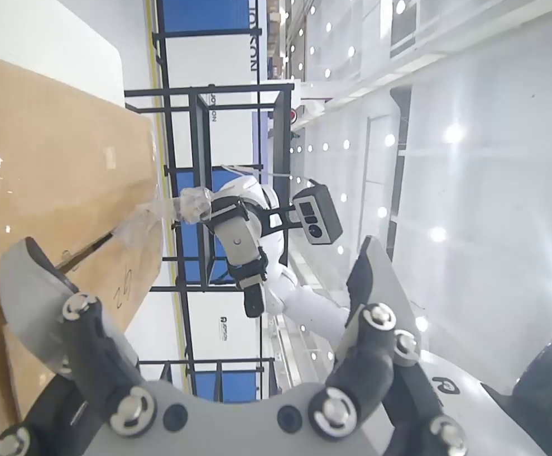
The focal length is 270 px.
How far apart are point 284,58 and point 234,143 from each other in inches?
115.28

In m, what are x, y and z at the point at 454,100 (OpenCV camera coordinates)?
(2.595, -1.861, 4.161)

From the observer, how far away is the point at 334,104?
209.23 inches

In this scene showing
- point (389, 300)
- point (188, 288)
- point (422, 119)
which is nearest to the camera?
point (389, 300)

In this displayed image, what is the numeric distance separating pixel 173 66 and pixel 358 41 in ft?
11.227

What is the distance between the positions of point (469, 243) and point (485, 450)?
469.6 centimetres

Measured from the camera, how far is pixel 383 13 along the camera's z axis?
4153mm

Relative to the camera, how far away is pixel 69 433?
65mm

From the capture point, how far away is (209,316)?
3.480 metres

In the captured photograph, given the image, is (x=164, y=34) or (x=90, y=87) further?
(x=164, y=34)

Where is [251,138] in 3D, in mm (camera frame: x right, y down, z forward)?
(-276, -1013, 3017)

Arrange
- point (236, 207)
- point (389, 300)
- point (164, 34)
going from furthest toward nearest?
point (164, 34) > point (236, 207) > point (389, 300)

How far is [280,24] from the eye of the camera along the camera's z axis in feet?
15.274

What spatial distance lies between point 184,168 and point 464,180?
156.02 inches

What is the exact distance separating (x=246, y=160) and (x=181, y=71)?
3.858ft

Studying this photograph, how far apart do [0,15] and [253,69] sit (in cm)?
301.2

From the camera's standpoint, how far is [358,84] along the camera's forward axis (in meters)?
4.819

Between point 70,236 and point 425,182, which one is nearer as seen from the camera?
point 70,236

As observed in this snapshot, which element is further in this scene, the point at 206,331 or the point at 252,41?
the point at 206,331

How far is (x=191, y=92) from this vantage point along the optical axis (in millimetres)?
894

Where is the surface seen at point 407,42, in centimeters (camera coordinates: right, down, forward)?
(198.4, -280.0, 420.0)

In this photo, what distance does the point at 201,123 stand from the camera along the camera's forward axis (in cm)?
104.2

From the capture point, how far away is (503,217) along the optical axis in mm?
3749
